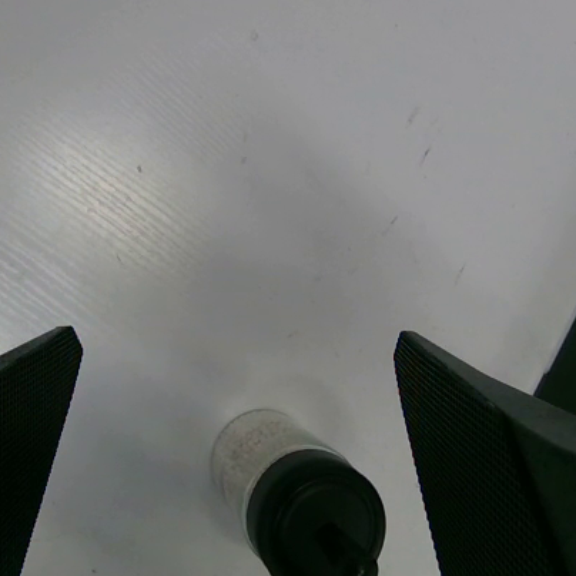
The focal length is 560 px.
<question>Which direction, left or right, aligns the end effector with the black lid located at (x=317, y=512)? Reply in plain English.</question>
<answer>I'm going with right.</answer>
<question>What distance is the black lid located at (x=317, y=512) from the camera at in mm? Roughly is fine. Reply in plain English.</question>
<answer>Looks like 246 millimetres.</answer>
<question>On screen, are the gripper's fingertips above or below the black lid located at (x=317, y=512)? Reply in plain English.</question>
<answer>The gripper's fingertips appear above the black lid located at (x=317, y=512) in the picture.</answer>
